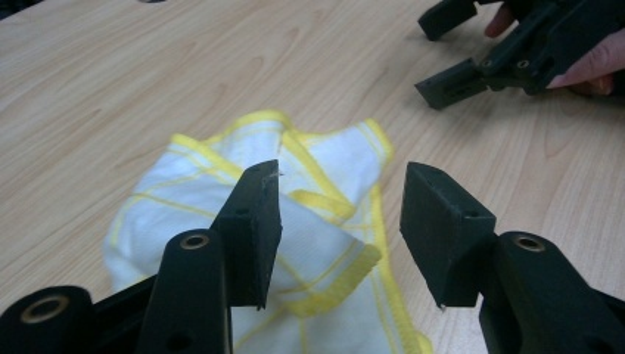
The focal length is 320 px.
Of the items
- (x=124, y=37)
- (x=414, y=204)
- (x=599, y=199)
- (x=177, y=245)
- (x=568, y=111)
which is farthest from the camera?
(x=124, y=37)

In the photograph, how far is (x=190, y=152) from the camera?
17.7 cm

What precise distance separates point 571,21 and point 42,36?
16.15 inches

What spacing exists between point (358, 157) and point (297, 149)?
3.6cm

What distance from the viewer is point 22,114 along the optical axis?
0.240 metres

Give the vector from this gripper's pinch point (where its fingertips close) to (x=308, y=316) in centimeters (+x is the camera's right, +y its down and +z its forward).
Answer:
(-1.2, 6.1, 3.3)

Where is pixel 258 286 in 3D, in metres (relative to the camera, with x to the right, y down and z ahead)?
(-0.013, 0.027, 0.079)

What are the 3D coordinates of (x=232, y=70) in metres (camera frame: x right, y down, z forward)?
(-0.066, -0.088, 0.260)

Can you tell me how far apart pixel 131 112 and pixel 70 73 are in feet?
0.274

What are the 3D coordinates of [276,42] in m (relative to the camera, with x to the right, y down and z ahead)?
(-0.032, -0.118, 0.279)

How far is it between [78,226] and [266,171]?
15.5 cm

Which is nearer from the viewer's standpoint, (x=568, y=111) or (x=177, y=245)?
(x=177, y=245)

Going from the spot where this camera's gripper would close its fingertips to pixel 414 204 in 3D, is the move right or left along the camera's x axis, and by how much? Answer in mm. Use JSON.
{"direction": "right", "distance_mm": 21}

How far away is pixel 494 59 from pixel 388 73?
0.088 meters

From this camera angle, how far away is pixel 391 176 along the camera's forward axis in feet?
0.659

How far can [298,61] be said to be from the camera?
0.867ft

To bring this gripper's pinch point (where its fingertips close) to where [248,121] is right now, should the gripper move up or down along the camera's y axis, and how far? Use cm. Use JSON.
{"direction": "up", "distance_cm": 3.5}

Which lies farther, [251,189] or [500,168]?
[500,168]

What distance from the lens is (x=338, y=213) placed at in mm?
171

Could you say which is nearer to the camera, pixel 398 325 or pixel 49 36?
pixel 398 325

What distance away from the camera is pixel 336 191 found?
0.177 m

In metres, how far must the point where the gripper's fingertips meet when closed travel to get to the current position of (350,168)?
0.072

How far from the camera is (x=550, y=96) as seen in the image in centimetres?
23.5

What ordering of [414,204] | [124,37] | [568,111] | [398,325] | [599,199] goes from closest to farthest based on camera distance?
[414,204] < [398,325] < [599,199] < [568,111] < [124,37]

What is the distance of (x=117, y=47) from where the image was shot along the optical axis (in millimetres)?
283

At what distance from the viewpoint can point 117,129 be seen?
9.03 inches

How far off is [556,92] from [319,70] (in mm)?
180
